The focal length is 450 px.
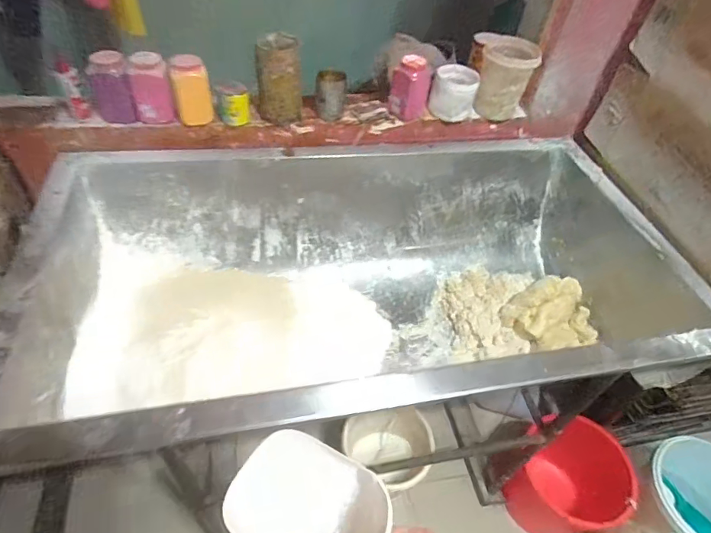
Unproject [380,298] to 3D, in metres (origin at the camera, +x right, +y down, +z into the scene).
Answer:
(0.073, 0.090, 1.274)

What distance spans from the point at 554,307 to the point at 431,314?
316 mm

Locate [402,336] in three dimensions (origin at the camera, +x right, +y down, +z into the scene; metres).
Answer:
(0.129, 0.191, 1.221)

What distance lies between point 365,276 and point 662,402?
81.8 centimetres

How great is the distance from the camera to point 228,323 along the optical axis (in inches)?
38.40

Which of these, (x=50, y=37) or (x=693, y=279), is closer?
(x=693, y=279)

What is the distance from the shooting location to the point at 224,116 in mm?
1059

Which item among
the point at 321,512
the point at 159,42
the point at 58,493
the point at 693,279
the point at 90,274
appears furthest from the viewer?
the point at 159,42

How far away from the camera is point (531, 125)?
1243mm

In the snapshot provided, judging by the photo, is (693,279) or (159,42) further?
(159,42)

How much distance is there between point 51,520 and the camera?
118.7 centimetres

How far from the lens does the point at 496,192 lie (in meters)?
1.283

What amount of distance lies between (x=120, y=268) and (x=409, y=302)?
2.499 ft

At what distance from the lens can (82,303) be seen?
983 mm

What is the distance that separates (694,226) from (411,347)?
0.688m

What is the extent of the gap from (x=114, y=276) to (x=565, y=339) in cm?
110.8

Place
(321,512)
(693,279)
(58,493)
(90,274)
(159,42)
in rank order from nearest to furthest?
(321,512) < (693,279) < (90,274) < (58,493) < (159,42)

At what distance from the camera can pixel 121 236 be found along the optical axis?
1.114m

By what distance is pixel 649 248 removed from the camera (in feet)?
3.292

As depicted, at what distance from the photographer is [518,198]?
131.1 centimetres

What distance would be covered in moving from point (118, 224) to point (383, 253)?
27.01 inches

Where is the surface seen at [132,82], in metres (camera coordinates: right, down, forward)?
(-0.484, -0.399, 0.978)

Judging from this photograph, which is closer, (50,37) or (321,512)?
(321,512)
